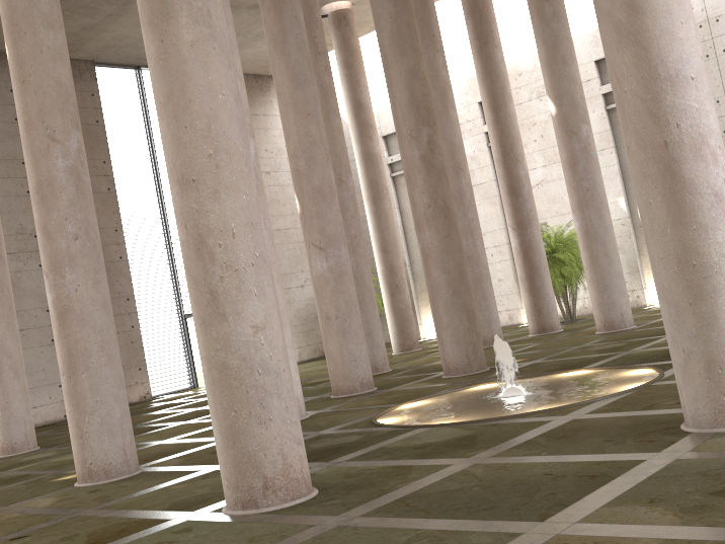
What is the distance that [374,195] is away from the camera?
2620 cm

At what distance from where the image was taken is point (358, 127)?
26283 millimetres

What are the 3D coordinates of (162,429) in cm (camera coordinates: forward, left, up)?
(1688, 378, -296)

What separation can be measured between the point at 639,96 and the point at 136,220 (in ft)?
71.1

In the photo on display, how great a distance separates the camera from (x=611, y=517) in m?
5.79

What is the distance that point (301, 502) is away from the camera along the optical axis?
7.91m

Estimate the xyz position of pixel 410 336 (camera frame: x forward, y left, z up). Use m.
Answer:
(26.09, -1.38, -1.86)

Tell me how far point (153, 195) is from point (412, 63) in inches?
553

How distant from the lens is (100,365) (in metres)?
11.4

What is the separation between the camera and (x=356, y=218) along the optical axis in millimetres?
20588

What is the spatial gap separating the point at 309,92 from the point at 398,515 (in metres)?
11.3

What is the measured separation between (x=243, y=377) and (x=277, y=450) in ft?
2.32

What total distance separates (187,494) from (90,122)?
64.5 ft

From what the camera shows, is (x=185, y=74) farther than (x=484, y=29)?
No

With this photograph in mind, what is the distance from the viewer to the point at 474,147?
29.7 meters

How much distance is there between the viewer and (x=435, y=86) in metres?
22.5

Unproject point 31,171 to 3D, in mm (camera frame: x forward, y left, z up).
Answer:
(11498, 4321, 1308)

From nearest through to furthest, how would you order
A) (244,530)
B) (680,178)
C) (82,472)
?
(244,530)
(680,178)
(82,472)

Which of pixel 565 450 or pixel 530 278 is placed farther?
pixel 530 278

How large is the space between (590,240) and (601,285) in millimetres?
999

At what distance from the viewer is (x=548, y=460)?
7.82 meters

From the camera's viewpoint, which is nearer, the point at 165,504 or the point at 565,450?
the point at 565,450

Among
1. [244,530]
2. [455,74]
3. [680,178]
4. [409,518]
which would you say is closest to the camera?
[409,518]
